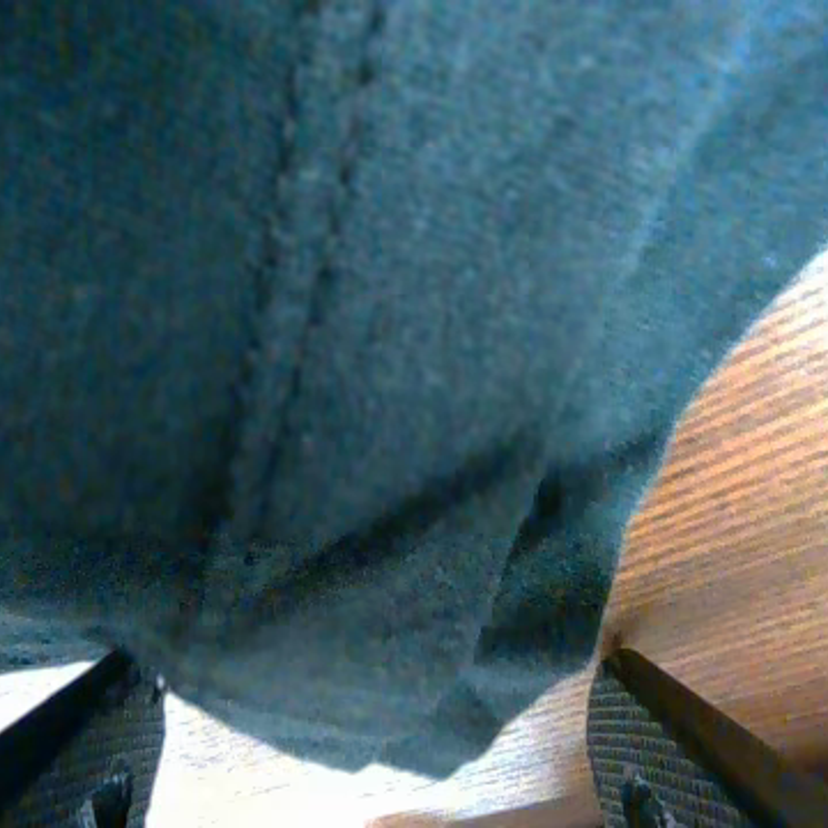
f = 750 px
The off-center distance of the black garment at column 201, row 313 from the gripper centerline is 0.015 m left.
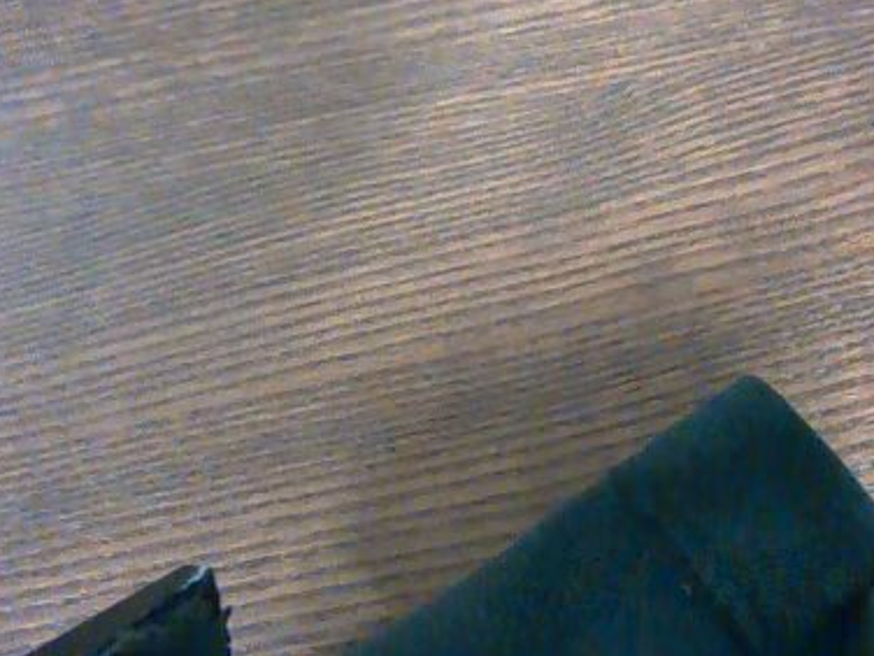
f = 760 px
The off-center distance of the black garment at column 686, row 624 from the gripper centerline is 0.019 m right.
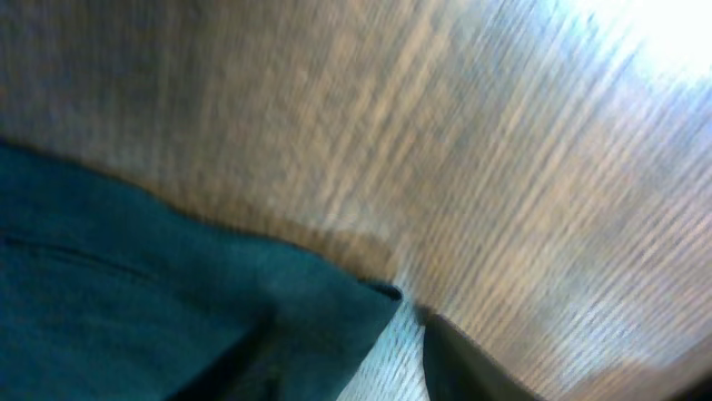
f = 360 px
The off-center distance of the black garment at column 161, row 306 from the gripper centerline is 0.047 m left.
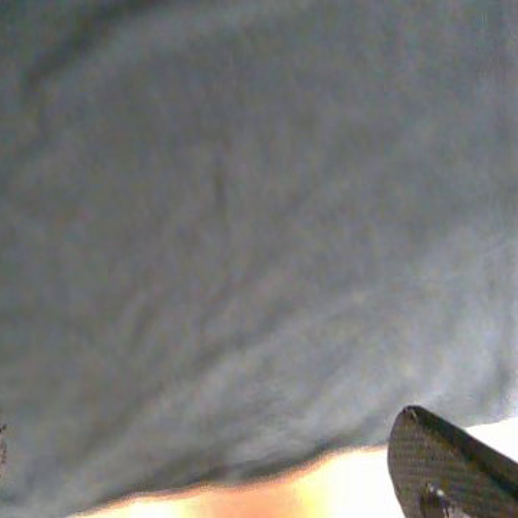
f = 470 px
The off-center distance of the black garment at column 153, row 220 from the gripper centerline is 0.023 m left.
